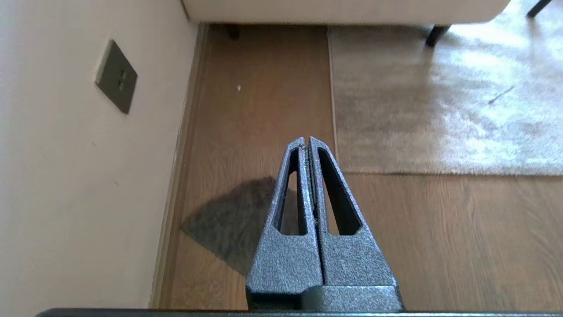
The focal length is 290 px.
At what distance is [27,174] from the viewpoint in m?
0.295

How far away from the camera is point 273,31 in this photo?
968mm

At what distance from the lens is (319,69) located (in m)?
0.905

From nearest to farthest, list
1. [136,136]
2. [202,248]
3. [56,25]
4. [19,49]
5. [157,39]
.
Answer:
[19,49], [56,25], [136,136], [157,39], [202,248]

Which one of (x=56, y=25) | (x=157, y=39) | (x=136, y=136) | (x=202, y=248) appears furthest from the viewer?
(x=202, y=248)

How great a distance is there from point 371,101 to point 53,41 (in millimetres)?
747

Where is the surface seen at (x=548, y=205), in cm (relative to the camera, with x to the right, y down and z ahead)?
(69.4, 10.8, 73.8)

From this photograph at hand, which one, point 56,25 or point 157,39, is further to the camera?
point 157,39

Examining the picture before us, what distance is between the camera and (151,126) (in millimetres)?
576

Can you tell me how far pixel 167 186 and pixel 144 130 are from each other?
168mm

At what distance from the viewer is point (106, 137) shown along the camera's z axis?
42.7 cm

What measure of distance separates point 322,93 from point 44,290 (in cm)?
76.3

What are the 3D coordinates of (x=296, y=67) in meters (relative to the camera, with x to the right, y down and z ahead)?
(0.049, -0.305, 0.909)

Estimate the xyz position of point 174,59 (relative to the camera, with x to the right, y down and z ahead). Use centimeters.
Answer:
(-26.0, -25.5, 69.7)

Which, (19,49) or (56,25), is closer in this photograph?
(19,49)

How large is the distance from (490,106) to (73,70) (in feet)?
3.325

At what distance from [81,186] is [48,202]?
5.5 cm

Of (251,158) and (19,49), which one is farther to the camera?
(251,158)

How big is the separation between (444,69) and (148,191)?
921 millimetres

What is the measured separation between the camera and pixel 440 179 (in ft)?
2.516

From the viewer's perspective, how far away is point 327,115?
84.0cm

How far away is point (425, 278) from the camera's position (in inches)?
26.50

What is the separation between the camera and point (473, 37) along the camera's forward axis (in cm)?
95.5
